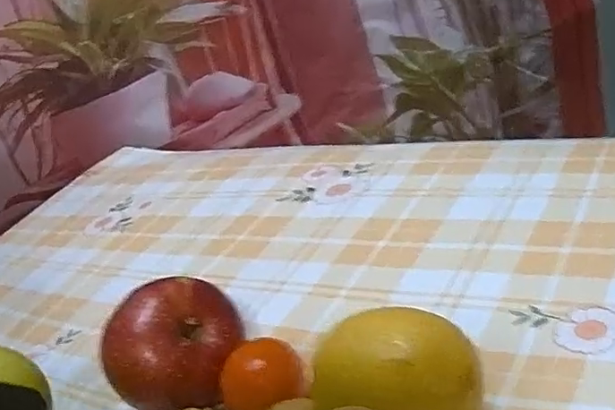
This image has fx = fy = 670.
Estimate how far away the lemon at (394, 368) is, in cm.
22.5
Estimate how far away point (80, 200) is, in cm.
59.4
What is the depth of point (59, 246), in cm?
51.4
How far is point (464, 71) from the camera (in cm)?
88.3
